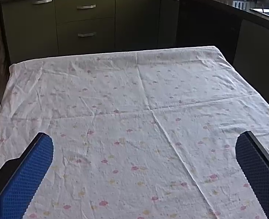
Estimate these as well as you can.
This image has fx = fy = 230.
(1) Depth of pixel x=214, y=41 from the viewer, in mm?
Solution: 1272 mm
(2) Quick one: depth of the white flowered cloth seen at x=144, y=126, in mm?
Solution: 419 mm
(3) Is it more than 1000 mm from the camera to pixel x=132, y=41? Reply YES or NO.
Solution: YES
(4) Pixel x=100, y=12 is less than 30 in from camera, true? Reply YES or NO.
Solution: NO
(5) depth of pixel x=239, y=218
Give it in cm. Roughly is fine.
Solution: 26 cm
